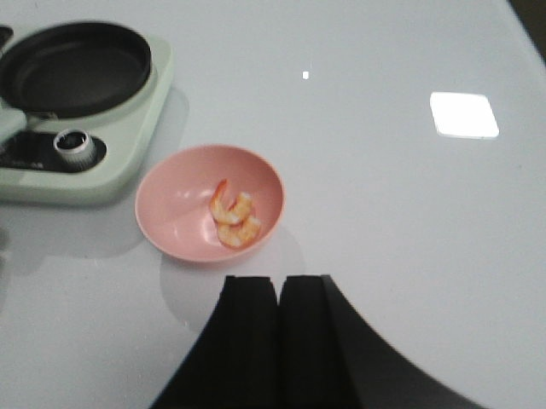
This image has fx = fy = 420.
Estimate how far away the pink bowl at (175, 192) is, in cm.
37.4
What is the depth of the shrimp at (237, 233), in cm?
41.0
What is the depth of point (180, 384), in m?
0.075
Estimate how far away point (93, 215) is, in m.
0.435
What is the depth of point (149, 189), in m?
0.390
